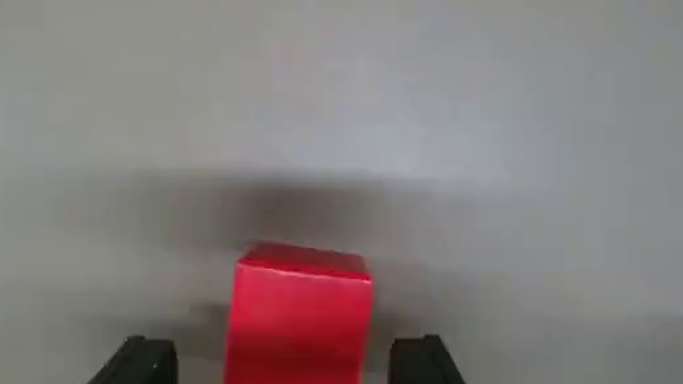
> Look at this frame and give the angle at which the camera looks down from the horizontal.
88°
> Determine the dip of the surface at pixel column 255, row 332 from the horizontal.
1°
